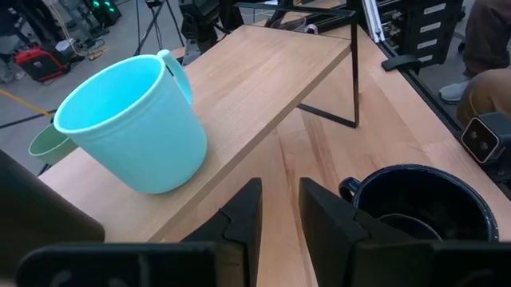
how wide would u say the cyan mug at (126, 116) is
Measure in cm. Leave out the unit.
Answer: 11
